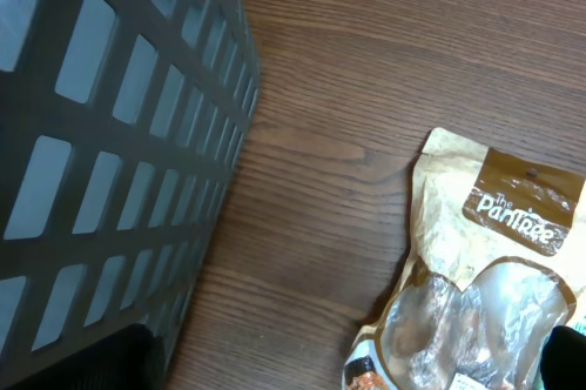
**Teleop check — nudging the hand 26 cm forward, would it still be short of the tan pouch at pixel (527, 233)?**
No.

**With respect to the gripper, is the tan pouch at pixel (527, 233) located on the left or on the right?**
For the tan pouch at pixel (527, 233), it's right.

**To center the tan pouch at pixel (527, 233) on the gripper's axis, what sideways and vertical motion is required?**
Shift 13.5 cm right and 6.1 cm down.

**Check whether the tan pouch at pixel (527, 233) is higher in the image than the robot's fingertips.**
Yes.

